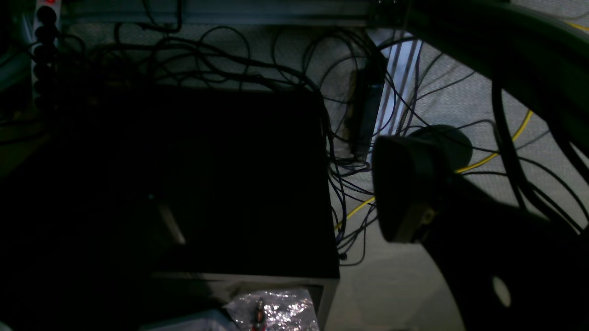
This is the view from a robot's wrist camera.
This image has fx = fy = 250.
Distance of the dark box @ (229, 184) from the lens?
approximately 37.1 cm

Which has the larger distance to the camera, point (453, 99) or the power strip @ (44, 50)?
point (453, 99)

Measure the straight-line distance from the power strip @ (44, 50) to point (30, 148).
approximately 21.3 cm

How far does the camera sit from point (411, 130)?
approximately 66.5 cm

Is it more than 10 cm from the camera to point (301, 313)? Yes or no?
yes

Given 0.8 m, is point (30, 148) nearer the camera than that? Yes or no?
yes

